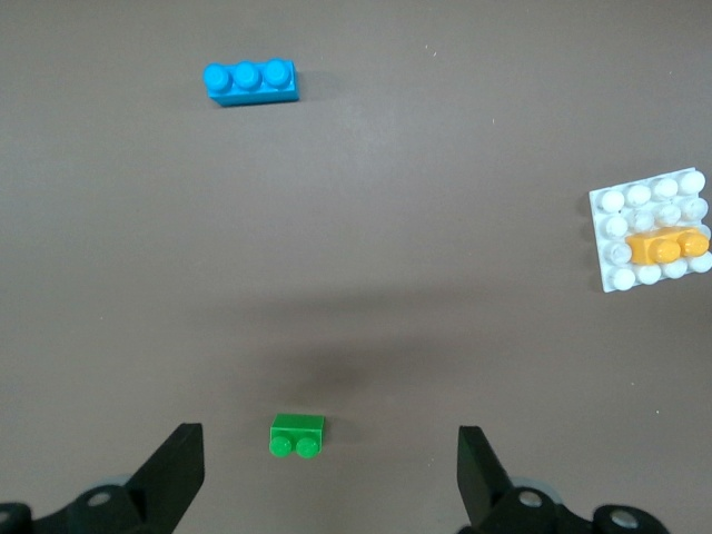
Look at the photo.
Going to the green brick at (293, 433) after the yellow block at (663, 245), would the gripper head left or right? Format: JSON
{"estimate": "left"}
Which direction, left or right, is a sideways-moving arm going if it passes over the yellow block at (663, 245) before the green brick at (293, 433)? Format: JSON
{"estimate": "left"}
